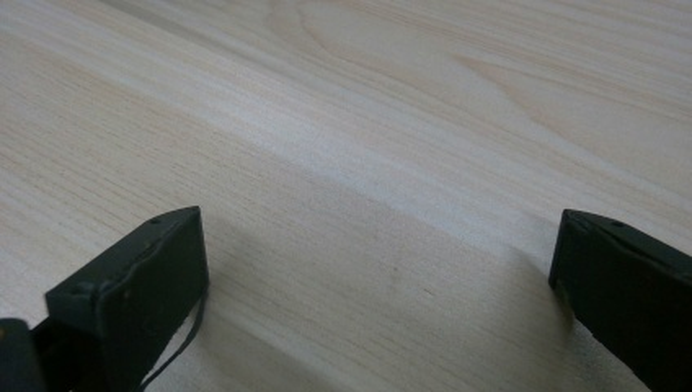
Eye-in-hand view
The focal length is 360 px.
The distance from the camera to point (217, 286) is 97 millimetres.
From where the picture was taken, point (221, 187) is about 110 millimetres away.
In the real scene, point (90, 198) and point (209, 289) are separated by 50 millimetres, point to point.
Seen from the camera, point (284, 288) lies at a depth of 96 millimetres.
